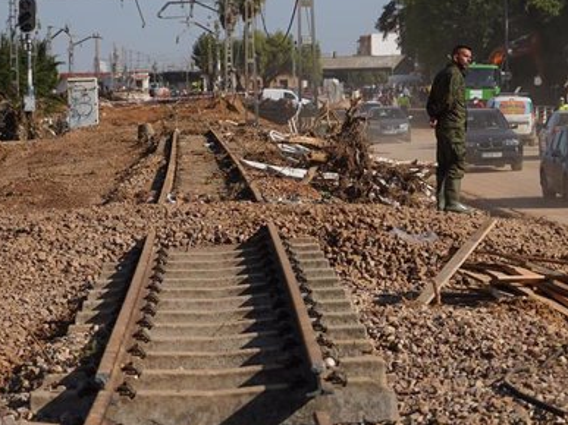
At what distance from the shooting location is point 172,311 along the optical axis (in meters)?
9.94

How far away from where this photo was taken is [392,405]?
7.51 m

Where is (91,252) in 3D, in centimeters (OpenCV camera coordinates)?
(-174, 37, 1337)

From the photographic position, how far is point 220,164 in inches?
1062

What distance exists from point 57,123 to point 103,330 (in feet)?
159

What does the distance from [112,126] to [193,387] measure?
4904 cm

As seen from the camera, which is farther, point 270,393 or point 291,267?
point 291,267

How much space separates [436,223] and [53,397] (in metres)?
7.43

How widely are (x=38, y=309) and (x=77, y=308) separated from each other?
12.8 inches

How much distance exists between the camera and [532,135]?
52.8 m

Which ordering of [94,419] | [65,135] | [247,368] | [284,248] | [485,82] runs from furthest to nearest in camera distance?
[485,82]
[65,135]
[284,248]
[247,368]
[94,419]

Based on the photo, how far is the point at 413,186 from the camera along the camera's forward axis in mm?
21571

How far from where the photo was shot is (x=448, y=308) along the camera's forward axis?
33.9ft

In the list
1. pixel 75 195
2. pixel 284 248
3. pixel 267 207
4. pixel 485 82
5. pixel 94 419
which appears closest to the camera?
pixel 94 419

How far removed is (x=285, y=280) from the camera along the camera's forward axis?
10.5 meters

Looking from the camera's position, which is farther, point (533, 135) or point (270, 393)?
point (533, 135)

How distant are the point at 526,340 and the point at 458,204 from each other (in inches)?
339

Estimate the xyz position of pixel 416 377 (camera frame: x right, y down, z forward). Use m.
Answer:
(0.75, 0.94, 8.40)

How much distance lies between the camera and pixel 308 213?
1499 cm

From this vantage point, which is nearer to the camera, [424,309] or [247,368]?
[247,368]

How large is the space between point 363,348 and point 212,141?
1146 inches

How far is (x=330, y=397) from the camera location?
24.7 feet

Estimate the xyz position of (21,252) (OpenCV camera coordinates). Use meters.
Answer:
(-2.41, 0.37, 13.55)
